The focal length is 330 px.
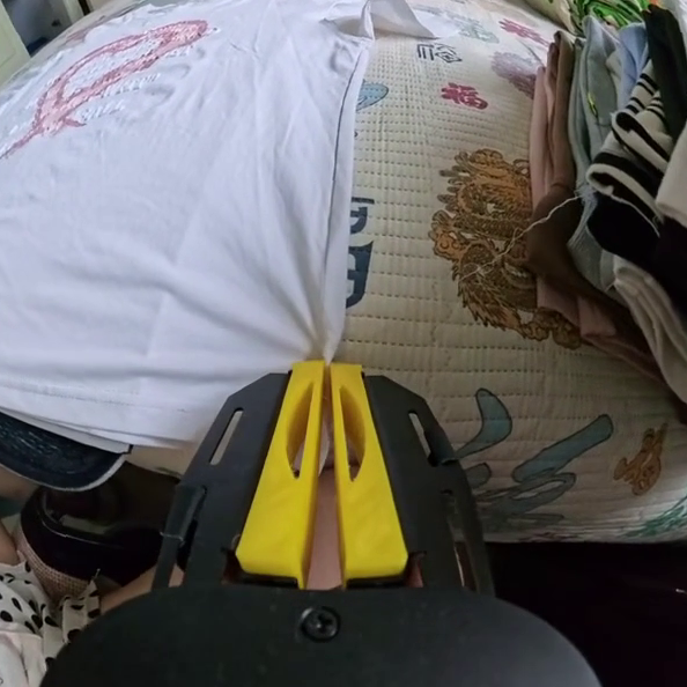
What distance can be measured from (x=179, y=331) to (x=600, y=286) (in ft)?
1.043

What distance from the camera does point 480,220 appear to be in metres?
0.278

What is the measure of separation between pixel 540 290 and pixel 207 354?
27.5 centimetres

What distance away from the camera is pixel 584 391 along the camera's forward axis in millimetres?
238

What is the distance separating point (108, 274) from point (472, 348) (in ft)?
0.970

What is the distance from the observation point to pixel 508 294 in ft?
0.843

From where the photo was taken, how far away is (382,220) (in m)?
0.268

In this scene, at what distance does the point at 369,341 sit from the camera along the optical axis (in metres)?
0.235

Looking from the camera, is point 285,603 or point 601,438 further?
point 601,438

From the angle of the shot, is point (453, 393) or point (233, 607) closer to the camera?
point (233, 607)

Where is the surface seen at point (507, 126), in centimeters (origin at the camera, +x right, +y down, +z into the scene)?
(21.0, -27.7, 33.9)

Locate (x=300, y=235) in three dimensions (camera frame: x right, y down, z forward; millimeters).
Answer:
(-33, -84, 245)

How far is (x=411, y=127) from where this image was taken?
0.317m

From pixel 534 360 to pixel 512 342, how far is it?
2.4cm

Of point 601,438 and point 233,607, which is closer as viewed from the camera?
point 233,607

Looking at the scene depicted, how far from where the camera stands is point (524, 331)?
0.808 feet

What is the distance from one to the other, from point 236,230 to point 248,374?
0.115 meters

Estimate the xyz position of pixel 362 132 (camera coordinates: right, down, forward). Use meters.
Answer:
(0.023, -0.225, 0.312)

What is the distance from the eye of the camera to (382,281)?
24.8 centimetres

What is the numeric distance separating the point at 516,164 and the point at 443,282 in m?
0.202

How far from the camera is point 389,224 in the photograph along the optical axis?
26.6cm
